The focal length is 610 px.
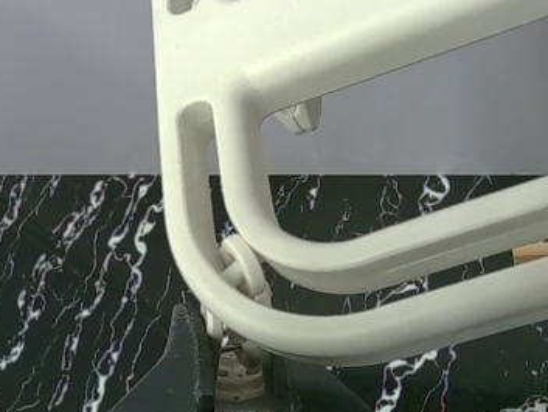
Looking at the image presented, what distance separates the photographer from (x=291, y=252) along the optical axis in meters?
0.10

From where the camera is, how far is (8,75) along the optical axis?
66.6 cm

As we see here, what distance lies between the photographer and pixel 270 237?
10.3 cm

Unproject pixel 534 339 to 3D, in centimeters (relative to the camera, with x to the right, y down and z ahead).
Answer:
(22.0, 11.3, 51.2)

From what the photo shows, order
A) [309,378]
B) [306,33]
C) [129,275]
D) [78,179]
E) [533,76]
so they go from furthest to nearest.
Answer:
[78,179], [129,275], [533,76], [306,33], [309,378]

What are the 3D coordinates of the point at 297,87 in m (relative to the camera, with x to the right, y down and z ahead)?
(0.004, -0.023, 0.119)

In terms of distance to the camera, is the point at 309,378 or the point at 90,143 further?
the point at 90,143

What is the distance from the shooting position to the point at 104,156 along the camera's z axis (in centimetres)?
79.0

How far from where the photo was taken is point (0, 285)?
81.1 centimetres

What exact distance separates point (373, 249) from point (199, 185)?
36 millimetres

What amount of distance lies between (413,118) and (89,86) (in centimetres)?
33.6

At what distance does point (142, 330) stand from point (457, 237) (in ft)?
2.04

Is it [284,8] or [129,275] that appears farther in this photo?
[129,275]

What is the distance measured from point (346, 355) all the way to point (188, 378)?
0.084 feet

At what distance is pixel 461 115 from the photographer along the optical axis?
1.781ft

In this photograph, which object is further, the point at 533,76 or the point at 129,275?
the point at 129,275

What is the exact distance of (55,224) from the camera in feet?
2.72

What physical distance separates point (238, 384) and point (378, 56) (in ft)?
0.23

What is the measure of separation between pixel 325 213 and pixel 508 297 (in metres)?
0.58

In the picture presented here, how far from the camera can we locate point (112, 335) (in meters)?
0.69

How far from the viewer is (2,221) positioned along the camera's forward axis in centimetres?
87.9

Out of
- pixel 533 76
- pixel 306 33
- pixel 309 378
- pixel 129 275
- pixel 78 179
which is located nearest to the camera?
pixel 309 378

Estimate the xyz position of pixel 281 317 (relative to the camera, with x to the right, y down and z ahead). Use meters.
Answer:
(0.001, 0.018, 0.099)
